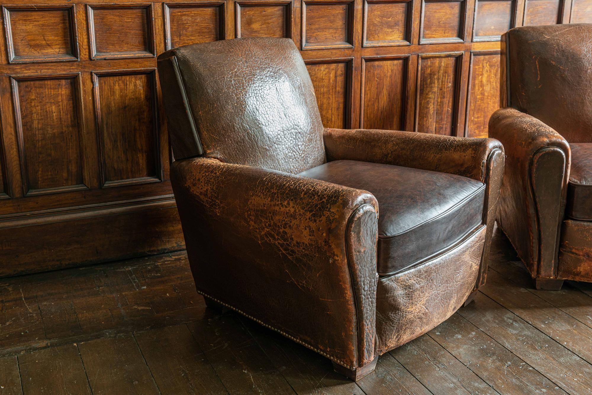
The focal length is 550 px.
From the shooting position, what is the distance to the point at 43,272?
2150 millimetres

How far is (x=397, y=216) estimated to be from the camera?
1453 mm

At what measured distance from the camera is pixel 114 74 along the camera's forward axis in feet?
6.87

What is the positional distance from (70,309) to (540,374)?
4.91 ft

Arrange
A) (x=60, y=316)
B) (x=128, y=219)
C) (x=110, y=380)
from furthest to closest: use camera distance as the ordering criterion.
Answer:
(x=128, y=219), (x=60, y=316), (x=110, y=380)

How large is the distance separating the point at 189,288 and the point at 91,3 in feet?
3.59

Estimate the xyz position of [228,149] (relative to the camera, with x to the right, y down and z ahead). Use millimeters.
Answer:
(-211, -150, 1715)

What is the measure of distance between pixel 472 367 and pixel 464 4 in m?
1.81

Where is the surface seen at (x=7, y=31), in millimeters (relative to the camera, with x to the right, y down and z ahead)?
(-1000, -575, 1904)

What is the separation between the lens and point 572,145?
217 cm

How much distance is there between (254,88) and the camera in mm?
1793

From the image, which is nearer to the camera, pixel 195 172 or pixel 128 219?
pixel 195 172

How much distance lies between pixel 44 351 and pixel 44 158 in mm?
775

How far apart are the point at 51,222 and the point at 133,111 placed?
1.74 ft

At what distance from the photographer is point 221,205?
1529 mm

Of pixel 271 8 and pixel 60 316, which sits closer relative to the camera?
pixel 60 316

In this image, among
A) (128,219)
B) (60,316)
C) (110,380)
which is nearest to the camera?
(110,380)

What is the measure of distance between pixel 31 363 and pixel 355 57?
1752 mm

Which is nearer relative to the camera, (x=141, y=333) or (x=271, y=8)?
(x=141, y=333)

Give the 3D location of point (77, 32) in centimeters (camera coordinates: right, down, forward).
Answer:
(-79, -60, 200)

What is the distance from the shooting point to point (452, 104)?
2.77 meters

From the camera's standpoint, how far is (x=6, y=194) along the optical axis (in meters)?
2.05

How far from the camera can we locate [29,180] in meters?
2.07
